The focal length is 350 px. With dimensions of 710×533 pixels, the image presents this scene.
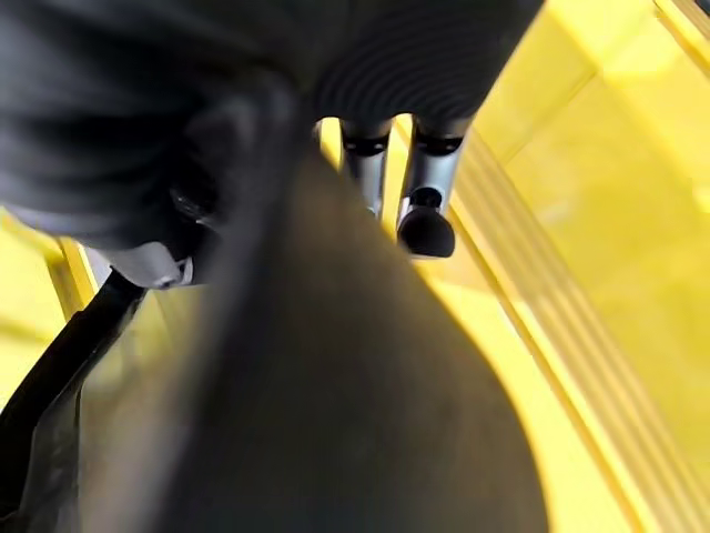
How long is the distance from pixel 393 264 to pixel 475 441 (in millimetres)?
37

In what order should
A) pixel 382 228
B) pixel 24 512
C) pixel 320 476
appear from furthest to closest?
pixel 24 512
pixel 382 228
pixel 320 476

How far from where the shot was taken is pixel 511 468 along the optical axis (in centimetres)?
9.4

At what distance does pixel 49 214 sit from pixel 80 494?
6.0 cm

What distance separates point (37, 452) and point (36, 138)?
0.088 m

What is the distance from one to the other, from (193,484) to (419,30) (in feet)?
0.222

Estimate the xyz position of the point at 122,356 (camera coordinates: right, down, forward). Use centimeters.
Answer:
(-4.9, 1.7, 8.0)

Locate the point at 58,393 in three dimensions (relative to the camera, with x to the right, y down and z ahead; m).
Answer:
(-0.081, 0.032, 0.101)

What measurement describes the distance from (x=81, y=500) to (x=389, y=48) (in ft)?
0.328

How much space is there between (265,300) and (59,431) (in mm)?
77

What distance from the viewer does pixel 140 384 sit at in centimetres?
7.0

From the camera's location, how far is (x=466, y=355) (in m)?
0.069

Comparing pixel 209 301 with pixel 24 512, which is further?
pixel 24 512

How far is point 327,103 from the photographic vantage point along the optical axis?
0.211 ft

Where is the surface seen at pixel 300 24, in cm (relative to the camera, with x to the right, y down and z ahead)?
(-0.5, -3.4, 4.7)

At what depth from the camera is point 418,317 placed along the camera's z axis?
0.061 metres

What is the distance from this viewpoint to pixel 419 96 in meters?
0.065

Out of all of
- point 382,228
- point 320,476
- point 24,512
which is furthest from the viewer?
point 24,512

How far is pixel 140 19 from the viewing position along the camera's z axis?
47 millimetres

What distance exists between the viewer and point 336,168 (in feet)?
0.201

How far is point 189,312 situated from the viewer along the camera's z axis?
0.062 meters

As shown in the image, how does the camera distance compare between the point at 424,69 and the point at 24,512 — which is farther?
the point at 24,512

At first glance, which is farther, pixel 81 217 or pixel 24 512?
pixel 24 512
